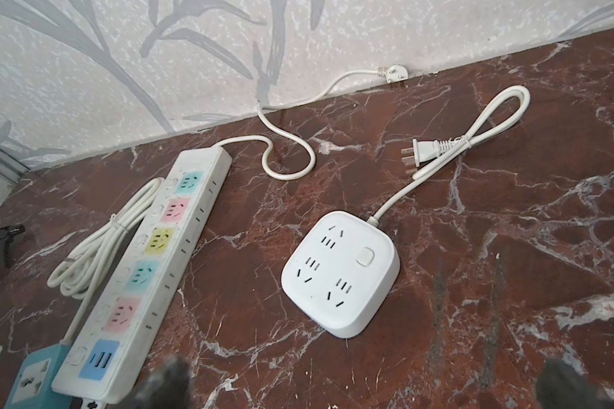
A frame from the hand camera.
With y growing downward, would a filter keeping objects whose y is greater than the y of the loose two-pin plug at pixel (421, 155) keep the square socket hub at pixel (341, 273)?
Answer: Yes
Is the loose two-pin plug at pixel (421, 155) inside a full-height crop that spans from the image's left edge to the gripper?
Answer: No
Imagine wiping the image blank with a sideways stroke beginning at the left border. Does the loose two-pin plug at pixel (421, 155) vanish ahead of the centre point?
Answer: No
